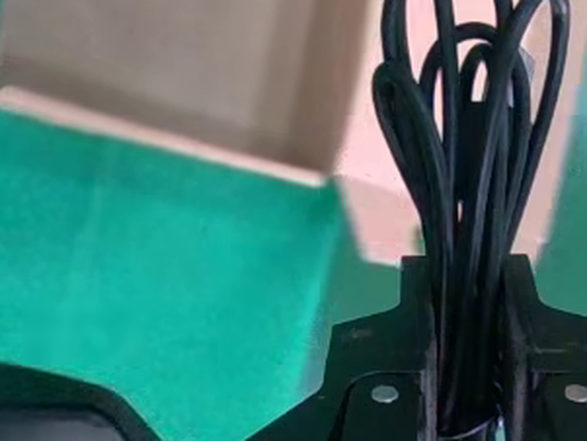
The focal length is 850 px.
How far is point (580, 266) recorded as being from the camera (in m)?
0.656

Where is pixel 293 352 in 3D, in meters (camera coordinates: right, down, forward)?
(0.002, 0.084, 0.543)

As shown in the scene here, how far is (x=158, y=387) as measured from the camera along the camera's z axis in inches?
19.94

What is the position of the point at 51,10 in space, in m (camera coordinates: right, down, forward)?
(-0.121, -0.107, 0.468)

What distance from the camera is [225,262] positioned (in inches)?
20.49

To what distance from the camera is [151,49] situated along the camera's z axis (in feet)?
1.616

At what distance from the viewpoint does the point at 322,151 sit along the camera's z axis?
1.653ft

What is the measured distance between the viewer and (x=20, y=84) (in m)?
0.463

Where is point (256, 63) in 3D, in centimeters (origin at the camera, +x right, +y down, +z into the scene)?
(-1.9, -9.2, 52.1)

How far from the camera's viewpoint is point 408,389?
11.1 centimetres

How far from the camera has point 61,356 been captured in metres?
0.483

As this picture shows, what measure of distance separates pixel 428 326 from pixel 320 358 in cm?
42.9

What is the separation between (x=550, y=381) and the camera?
0.362 ft
